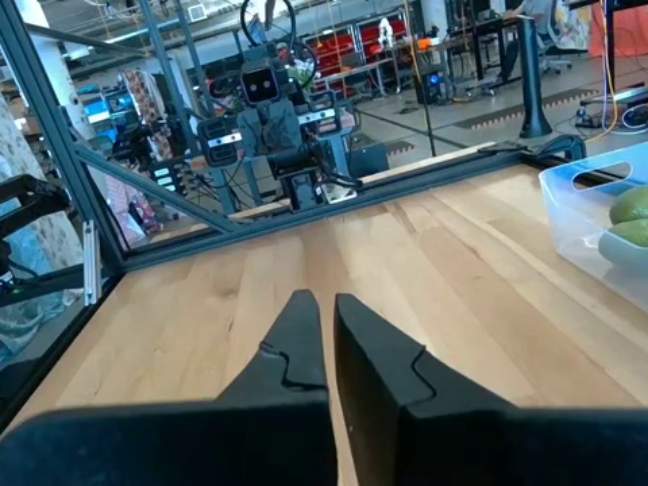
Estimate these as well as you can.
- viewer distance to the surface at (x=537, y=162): 0.695 metres
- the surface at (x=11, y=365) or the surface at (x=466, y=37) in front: the surface at (x=11, y=365)
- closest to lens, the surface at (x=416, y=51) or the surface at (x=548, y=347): the surface at (x=548, y=347)
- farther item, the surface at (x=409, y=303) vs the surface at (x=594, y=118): the surface at (x=594, y=118)
